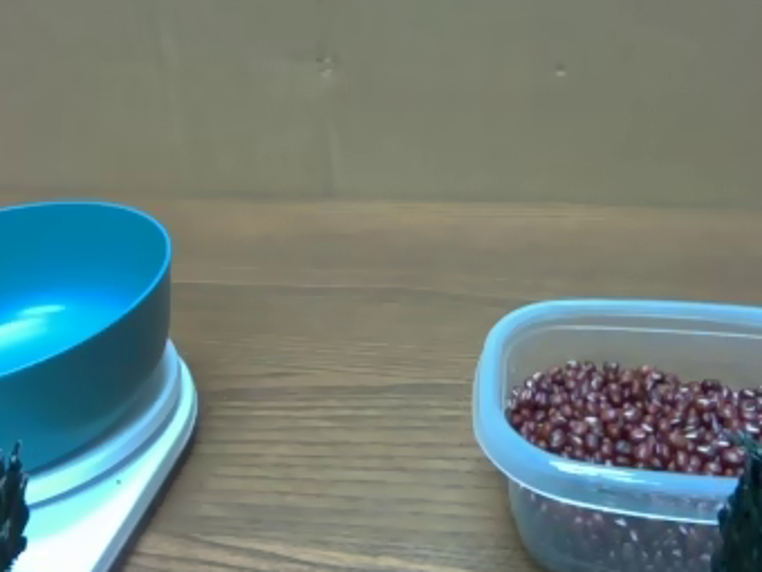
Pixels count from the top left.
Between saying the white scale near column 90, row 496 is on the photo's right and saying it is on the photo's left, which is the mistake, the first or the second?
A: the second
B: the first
B: the first
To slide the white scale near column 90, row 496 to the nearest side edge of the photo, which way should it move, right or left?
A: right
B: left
B: left
